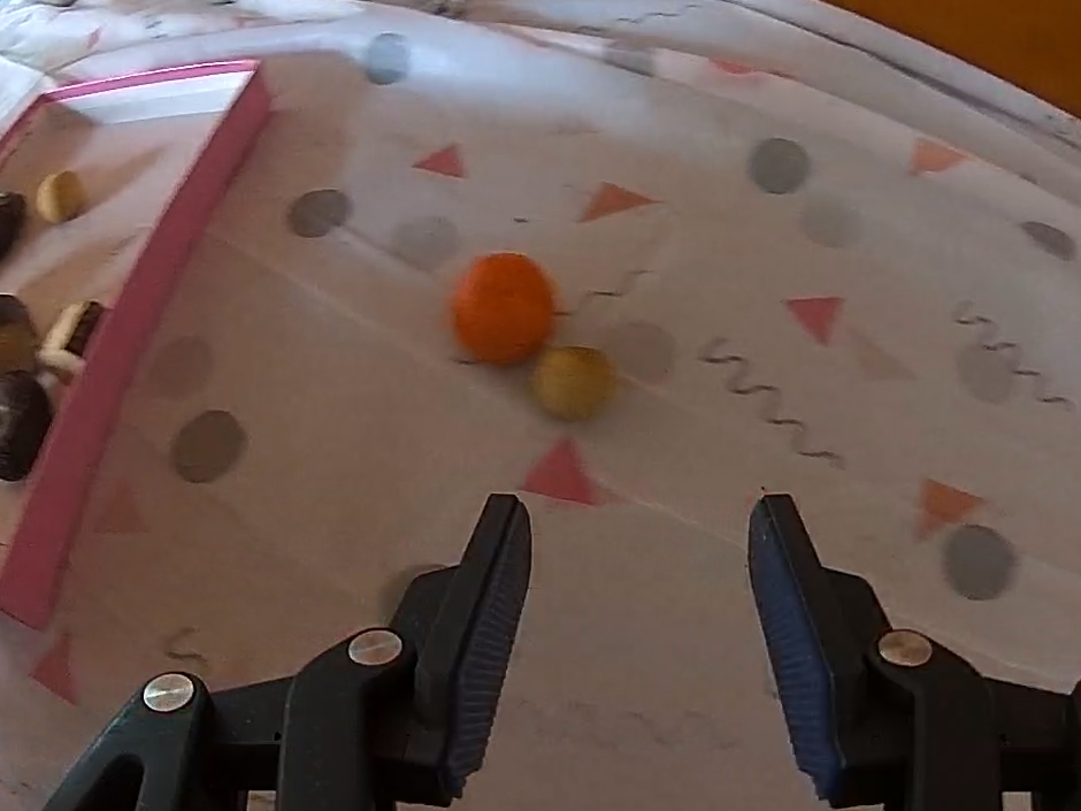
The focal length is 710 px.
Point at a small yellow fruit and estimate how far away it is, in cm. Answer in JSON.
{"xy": [573, 380], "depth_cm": 23.5}
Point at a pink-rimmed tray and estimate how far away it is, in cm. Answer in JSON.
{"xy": [216, 178], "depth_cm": 29.1}
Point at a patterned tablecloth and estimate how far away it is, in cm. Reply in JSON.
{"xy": [883, 328], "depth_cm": 28.5}
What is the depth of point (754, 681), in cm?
19.4
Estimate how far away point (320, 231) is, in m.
0.29
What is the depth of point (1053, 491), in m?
0.24
